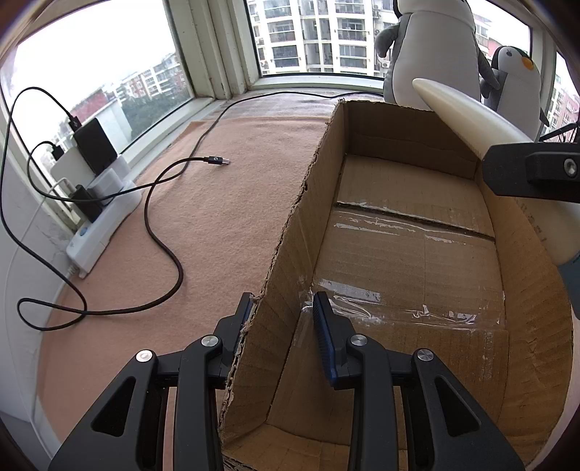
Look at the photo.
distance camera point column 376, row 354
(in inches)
Point column 376, row 354 sits about 2.7 in away.

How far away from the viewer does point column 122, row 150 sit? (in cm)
Its depth is about 27.8 cm.

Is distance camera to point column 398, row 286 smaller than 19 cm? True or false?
True

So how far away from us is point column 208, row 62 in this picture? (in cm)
Its depth is about 33.9 cm.

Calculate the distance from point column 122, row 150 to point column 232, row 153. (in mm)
Estimated: 213 mm.

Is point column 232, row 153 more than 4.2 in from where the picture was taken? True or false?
True

